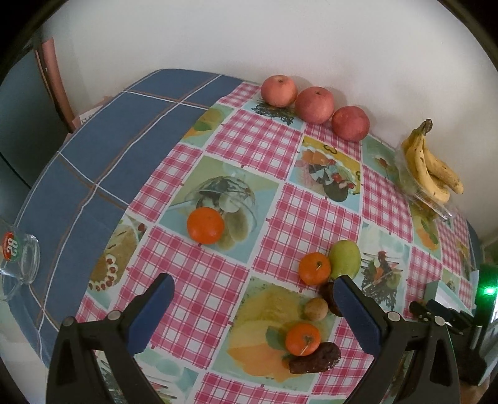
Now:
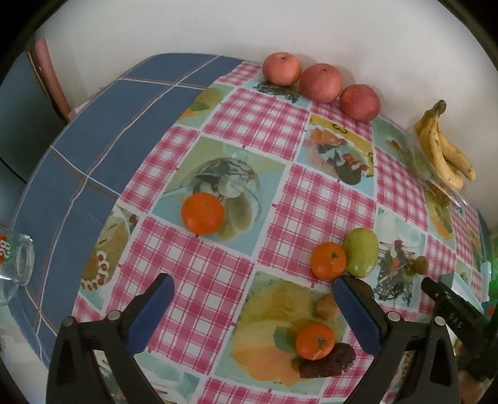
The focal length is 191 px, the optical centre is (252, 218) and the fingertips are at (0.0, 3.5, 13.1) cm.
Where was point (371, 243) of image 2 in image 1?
[353, 254]
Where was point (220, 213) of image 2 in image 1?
[220, 225]
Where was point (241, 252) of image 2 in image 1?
[238, 260]
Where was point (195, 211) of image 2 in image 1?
[198, 223]
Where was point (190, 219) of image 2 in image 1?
[195, 230]
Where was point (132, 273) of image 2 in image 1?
[139, 276]
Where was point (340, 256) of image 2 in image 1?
[325, 265]
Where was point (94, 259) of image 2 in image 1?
[102, 262]
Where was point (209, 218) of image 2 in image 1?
[211, 229]
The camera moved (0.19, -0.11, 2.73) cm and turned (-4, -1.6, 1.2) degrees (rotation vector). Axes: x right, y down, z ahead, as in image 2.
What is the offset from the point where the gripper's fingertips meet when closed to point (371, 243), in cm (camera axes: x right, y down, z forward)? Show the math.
In image 1: (353, 254)
Lens distortion: too large to triangulate
Depth by eye ≈ 15.6 cm
Right of the camera ≈ 11.3 cm
Down from the camera ≈ 2.4 cm
From the fingertips = (right, down, depth) − fingertips = (11.3, 2.4, 15.6) − (0.0, 3.5, 13.1) = (11.3, -1.1, 2.5) cm
Would closing now pinch that exact spot? no
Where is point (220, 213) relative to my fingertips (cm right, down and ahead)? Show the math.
In image 1: (220, 225)
Lens distortion: small
Without the rotation = (220, 225) rotated by (4, 1.6, -1.2) degrees = (225, 212)
Parallax in x = 225 − 220 = 5 px, too small to triangulate
Depth by eye ≈ 16.6 cm
Right of the camera = (x − centre x) × depth / focal length = (220 − 252) × 16.6 / 191 = -2.8 cm
Down from the camera = (y − centre y) × depth / focal length = (213 − 218) × 16.6 / 191 = -0.4 cm
From the fingertips = (right, down, depth) − fingertips = (-2.8, -0.4, 16.6) − (0.0, 3.5, 13.1) = (-2.8, -3.9, 3.5) cm
Would closing now pinch that exact spot? no
